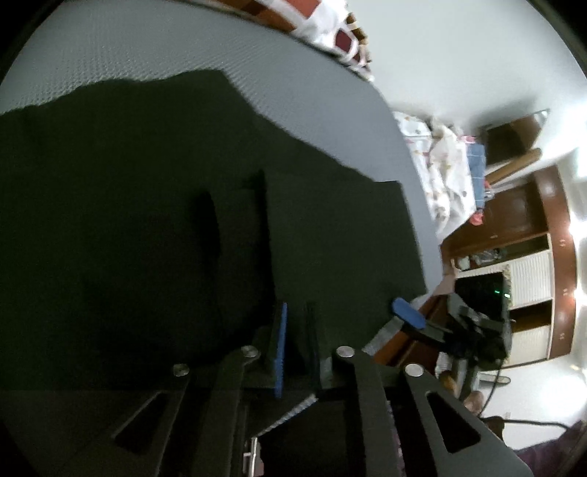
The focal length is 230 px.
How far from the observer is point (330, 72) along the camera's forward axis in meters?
0.32

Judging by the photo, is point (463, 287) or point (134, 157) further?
point (463, 287)

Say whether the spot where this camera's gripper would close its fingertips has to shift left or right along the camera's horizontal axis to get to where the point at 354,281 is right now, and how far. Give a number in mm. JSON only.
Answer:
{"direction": "right", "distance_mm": 50}

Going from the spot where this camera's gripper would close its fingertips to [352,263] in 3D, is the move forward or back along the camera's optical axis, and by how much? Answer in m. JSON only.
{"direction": "forward", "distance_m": 0.050}

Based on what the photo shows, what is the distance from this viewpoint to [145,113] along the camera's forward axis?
74 millimetres

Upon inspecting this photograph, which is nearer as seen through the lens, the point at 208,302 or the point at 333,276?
the point at 208,302

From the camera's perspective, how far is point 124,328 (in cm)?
6.9

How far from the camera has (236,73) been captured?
168mm

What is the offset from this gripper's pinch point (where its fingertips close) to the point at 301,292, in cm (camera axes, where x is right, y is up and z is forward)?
(0.6, 0.6, 0.4)

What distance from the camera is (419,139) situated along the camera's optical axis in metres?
0.76

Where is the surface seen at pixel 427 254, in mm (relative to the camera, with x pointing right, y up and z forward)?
(264, -18, 387)

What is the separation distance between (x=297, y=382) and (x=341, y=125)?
0.30 metres

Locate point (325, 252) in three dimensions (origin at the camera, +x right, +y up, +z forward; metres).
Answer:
(0.024, -0.005, 0.160)

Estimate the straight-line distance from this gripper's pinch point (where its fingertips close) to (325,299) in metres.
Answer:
0.03

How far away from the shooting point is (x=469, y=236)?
9.238ft

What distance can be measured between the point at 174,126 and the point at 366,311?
7.49 inches

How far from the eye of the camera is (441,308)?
5.373 feet

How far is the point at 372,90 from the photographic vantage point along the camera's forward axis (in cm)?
49.8

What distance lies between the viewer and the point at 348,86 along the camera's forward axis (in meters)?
0.36

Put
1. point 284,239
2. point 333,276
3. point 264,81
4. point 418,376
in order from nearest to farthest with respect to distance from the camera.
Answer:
point 418,376, point 284,239, point 333,276, point 264,81

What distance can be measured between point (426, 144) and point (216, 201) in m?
0.98

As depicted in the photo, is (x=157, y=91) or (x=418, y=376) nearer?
(x=418, y=376)

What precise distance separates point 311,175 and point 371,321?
135 millimetres

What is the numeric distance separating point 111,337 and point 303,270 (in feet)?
0.37

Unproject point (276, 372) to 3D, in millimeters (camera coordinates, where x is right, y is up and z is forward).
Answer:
(-5, -41, 65)

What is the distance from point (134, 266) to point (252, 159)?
0.288ft

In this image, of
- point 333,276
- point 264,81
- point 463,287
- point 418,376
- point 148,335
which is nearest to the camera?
point 418,376
